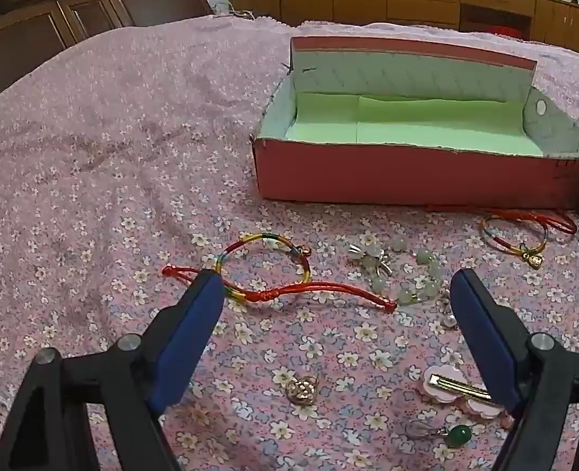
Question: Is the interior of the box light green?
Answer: Yes, the interior of the box is light green.

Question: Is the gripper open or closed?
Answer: The gripper is open.

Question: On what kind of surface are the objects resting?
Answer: The objects are resting on a pinkish fabric with a floral print.

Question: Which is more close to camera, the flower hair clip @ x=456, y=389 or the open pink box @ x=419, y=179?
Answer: flower hair clip

